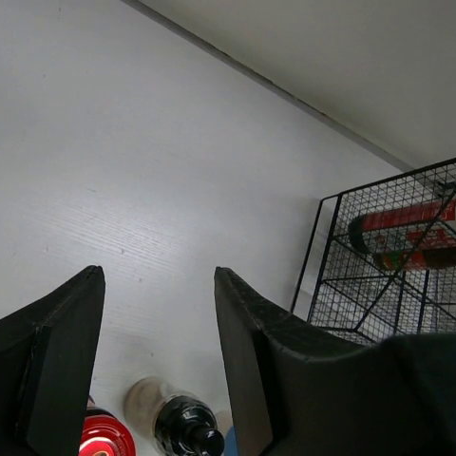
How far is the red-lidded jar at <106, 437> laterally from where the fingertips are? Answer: 0.044 m to the left
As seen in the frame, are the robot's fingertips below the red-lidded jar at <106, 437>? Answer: no
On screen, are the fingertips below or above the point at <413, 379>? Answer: above
